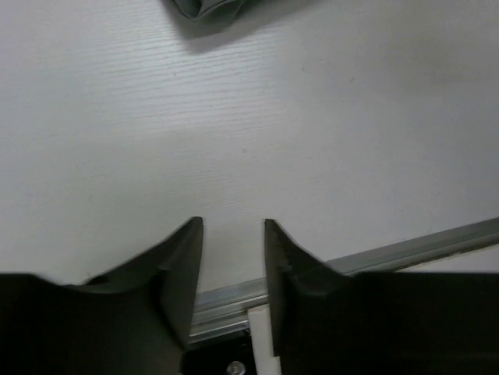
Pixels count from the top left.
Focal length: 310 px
In the left-right direction, the dark grey pleated fabric garment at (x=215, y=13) is displaced from the claw by 2 centimetres to the left.
